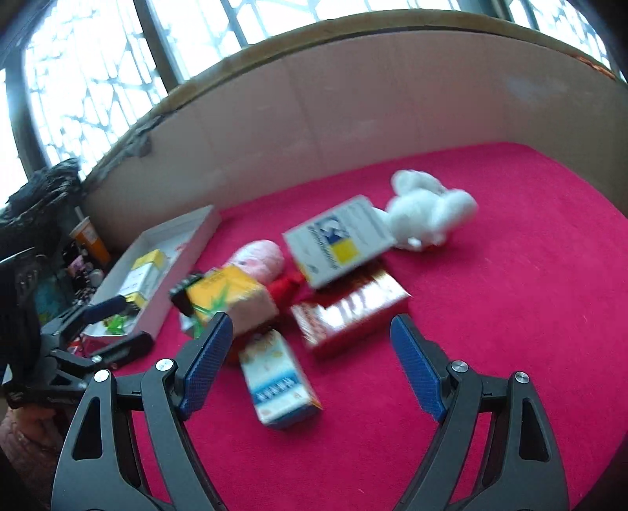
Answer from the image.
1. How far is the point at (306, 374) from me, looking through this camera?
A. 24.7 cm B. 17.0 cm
B
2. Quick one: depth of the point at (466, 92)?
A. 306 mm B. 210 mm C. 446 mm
A
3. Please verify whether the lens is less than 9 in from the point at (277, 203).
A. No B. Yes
A
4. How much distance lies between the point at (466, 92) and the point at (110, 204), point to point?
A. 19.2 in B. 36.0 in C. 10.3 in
B
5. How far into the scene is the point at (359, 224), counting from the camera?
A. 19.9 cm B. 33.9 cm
A
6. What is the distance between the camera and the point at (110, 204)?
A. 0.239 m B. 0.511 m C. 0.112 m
B
